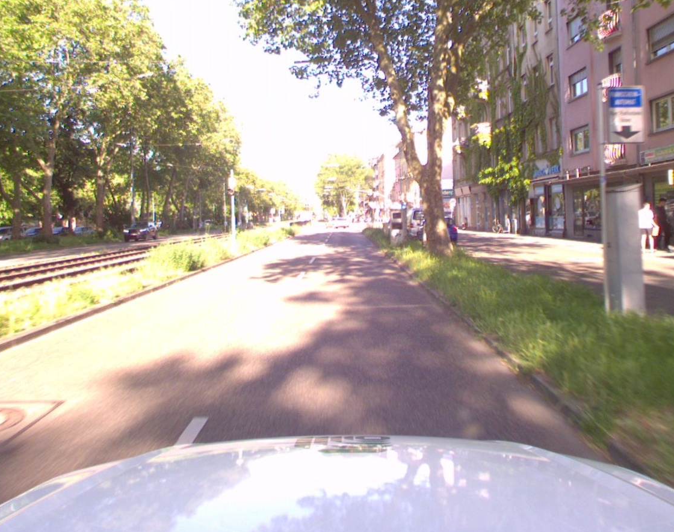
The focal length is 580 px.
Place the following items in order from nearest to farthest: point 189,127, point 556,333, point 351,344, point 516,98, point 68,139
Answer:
1. point 556,333
2. point 351,344
3. point 516,98
4. point 189,127
5. point 68,139

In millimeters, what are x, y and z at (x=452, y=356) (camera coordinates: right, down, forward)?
(1270, 975, 6546)

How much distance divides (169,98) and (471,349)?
42.5m

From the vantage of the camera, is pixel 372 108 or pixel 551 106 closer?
pixel 372 108

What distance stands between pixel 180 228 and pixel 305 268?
6541 centimetres

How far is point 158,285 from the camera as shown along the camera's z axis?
13053 millimetres

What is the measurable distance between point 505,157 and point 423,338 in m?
37.8

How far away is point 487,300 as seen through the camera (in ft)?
27.6

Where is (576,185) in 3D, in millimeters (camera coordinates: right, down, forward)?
(12598, -4208, 30487)

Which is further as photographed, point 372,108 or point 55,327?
point 372,108

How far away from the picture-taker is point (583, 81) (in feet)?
95.0

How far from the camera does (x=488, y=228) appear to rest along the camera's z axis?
49.7m

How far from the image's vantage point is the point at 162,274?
13.5m

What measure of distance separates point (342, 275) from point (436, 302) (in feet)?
17.6

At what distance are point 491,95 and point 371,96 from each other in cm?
2469

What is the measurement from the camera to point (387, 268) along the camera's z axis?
57.2ft

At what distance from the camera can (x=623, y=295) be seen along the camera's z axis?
10.7 metres

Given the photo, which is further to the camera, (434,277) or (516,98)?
(516,98)

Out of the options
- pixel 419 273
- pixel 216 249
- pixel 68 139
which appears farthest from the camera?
pixel 68 139

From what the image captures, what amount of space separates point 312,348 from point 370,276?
8225 mm

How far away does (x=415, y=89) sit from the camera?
807 inches

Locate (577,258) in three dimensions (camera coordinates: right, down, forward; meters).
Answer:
(8.18, -0.26, 20.02)

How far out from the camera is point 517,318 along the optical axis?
7.36 meters
